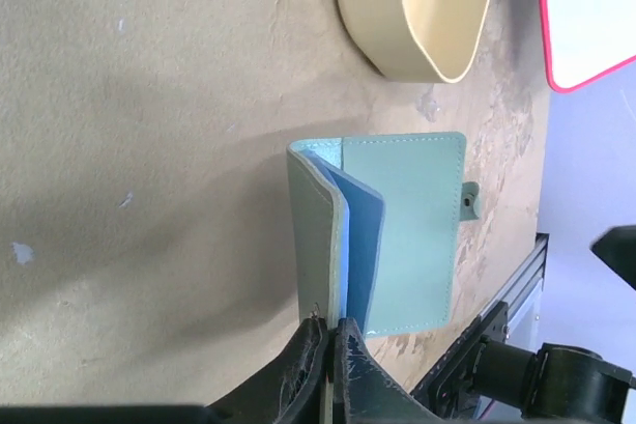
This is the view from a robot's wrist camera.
the tan tray at (402, 49) offset left or right: 3.2 centimetres right.
the tan tray at (402, 49) depth (from camera): 22.7 centimetres.
